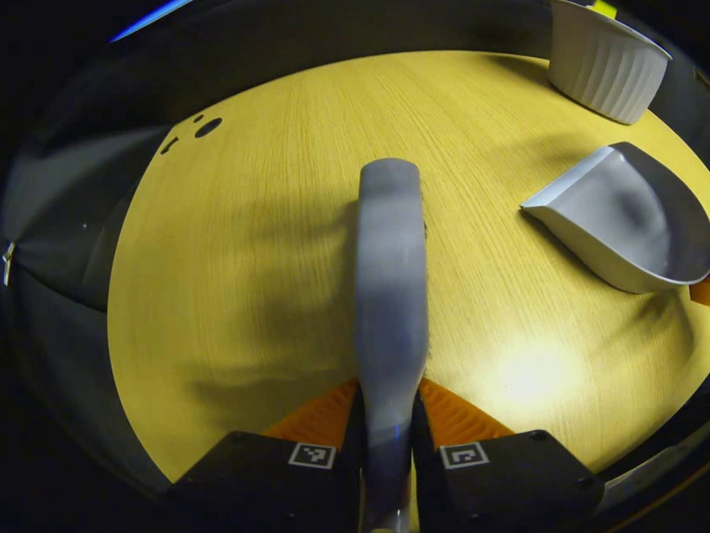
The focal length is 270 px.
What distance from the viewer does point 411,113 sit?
236 mm

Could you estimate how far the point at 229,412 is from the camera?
16.3 centimetres

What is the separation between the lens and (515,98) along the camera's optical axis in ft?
0.738

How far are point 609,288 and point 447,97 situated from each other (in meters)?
0.293

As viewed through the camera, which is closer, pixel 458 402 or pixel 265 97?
pixel 458 402

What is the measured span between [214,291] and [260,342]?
0.068 m

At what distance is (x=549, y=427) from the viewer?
0.112 metres

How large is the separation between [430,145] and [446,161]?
0.027m

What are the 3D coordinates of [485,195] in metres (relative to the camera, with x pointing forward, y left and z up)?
(0.185, -0.104, 0.065)

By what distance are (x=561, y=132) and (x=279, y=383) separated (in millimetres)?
404

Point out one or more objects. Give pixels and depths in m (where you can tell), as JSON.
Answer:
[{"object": "bin", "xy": [604, 57]}, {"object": "dustpan", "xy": [624, 217]}, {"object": "grey broom handle", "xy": [391, 290], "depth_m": 0.129}]

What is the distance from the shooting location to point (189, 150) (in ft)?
0.981

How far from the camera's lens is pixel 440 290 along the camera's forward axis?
16.8 cm

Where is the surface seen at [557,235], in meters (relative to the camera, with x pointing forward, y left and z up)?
(0.154, -0.153, 0.027)

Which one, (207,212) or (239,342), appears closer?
(239,342)

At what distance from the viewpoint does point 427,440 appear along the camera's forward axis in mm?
77

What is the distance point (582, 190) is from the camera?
0.537 ft
